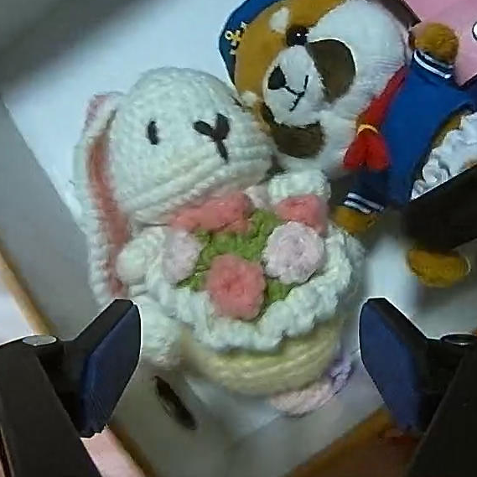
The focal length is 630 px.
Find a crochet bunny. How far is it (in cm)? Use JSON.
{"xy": [173, 167], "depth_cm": 19.7}
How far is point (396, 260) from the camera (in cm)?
23.7
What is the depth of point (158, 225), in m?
0.198
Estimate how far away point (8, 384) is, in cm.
8.5
